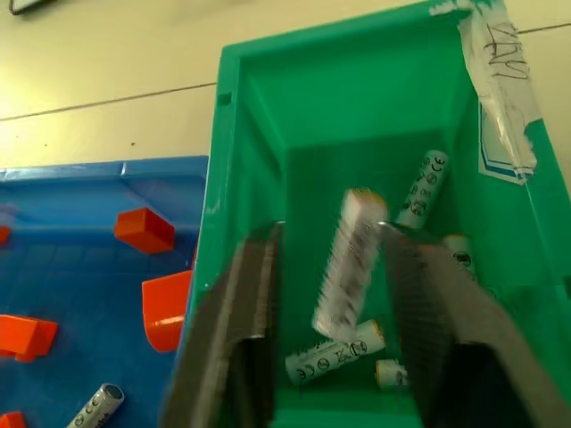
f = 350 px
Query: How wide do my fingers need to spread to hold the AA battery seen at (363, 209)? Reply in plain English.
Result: Approximately 1.5 centimetres.
